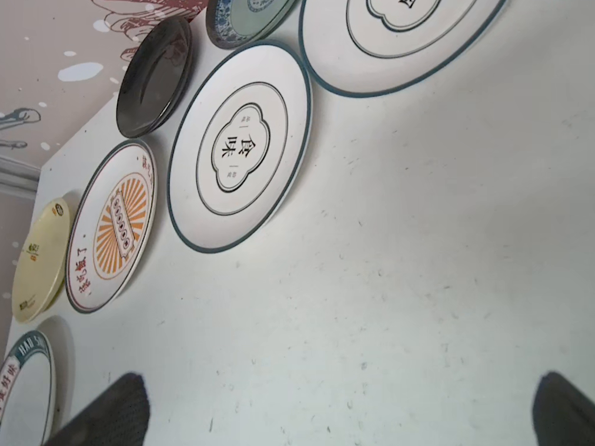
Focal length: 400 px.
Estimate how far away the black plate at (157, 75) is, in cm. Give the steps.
Actual size ≈ 15.0 cm
Endpoints: (127, 137), (186, 19)
Apparent size = sqrt((186 - 127)^2 + (137 - 19)^2) = 132 px
Distance from the camera = focal length * actual size / apparent size = 400 * 15.0 / 132 = 45.5 cm
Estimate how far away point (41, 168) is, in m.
0.704
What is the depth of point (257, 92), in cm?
36.5
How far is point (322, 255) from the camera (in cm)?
27.1
